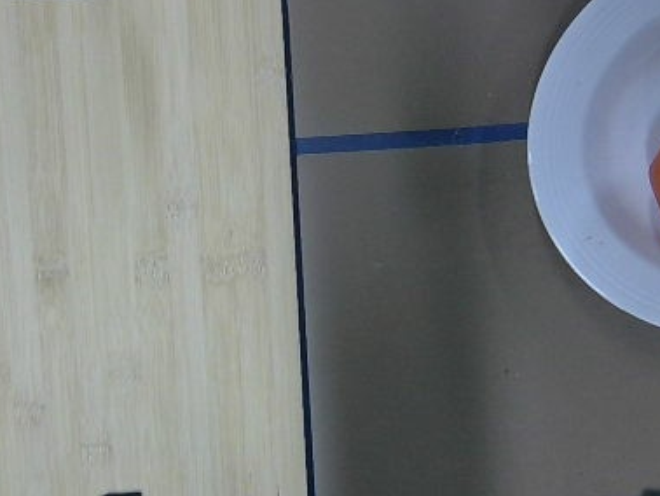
Input: If you measured straight from the point at (x=247, y=330) to the point at (x=378, y=238) with a ruler, what would you get? A rough figure will do.
Output: The distance is about 10 centimeters.
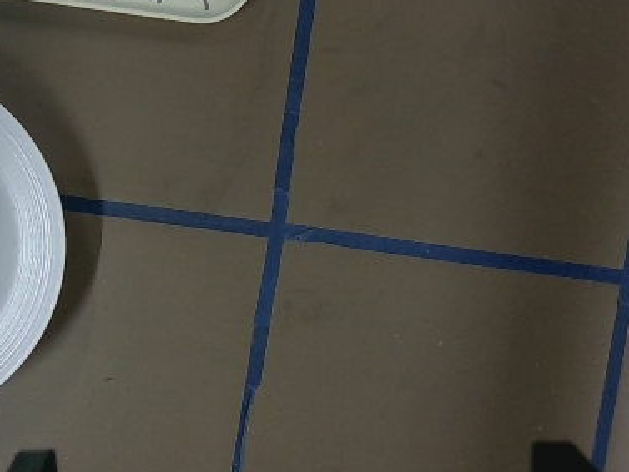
Input: If you measured straight from the point at (x=626, y=336) to the point at (x=10, y=282) with a ruler, what would you get? A rough figure will do.
Output: The distance is about 40 centimeters.
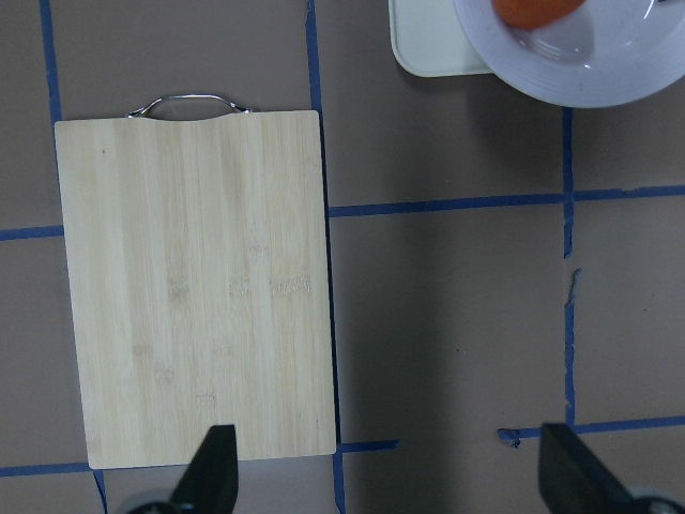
Input: If you measured straight from the point at (x=54, y=33) to the point at (x=249, y=232) with a ruler, what would you get? A rough figure will do.
Output: The distance is about 25 centimeters.
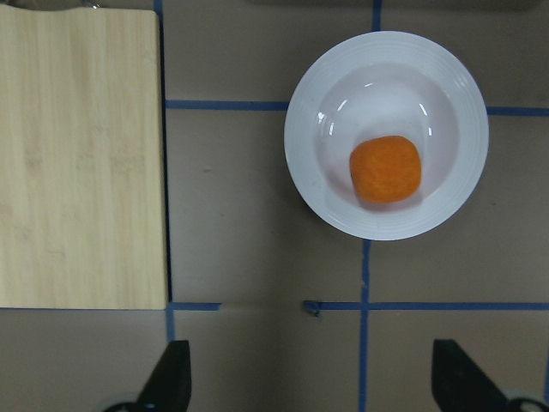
Input: If you measured straight from the point at (x=193, y=126) to the point at (x=200, y=222) with a ruler, what would you get? A rough figure will do.
Output: The distance is about 11 centimeters.
